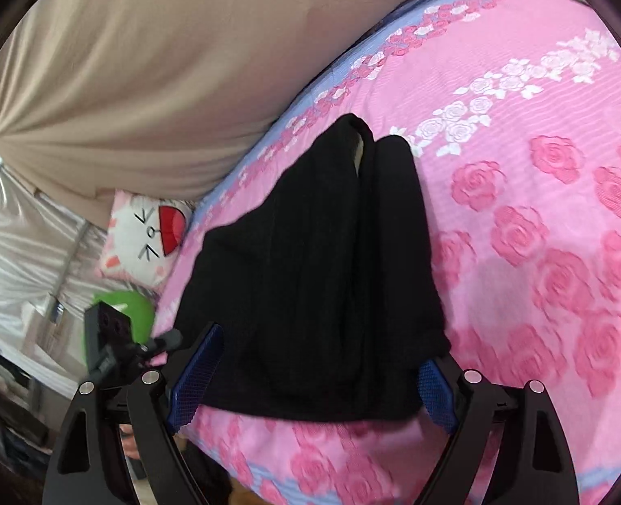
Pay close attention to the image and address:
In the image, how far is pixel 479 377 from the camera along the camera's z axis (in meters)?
0.064

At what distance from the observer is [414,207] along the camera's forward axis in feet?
0.415

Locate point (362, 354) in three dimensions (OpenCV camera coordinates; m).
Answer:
(0.026, 0.051, 0.115)

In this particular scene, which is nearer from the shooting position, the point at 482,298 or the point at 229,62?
the point at 482,298

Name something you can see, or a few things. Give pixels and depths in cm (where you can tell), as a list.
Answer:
- pants [321,290]
- beige headboard cushion [126,87]
- cat-face pillow [147,237]: 76.8 cm

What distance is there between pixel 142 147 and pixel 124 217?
33.9cm

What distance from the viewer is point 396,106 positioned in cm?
22.1

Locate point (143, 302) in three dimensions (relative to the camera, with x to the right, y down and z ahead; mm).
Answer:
(-624, 182, 771)

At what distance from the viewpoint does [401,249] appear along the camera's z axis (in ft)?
0.381

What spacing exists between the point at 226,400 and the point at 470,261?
219 millimetres

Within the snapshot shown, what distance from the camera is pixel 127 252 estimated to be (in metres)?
0.747

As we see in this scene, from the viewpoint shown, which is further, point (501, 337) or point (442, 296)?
point (442, 296)

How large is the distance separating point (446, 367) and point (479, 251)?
0.064 meters

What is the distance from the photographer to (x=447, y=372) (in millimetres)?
73

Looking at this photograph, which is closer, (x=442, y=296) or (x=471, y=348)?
(x=471, y=348)

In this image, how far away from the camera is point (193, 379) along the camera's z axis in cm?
7.8

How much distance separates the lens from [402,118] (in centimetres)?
20.6

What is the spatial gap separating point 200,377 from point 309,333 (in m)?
0.060
